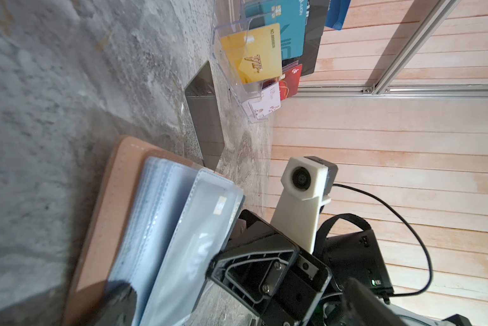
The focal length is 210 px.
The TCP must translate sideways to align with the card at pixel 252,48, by 19mm to the right.
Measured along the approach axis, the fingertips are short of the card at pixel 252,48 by 178mm.
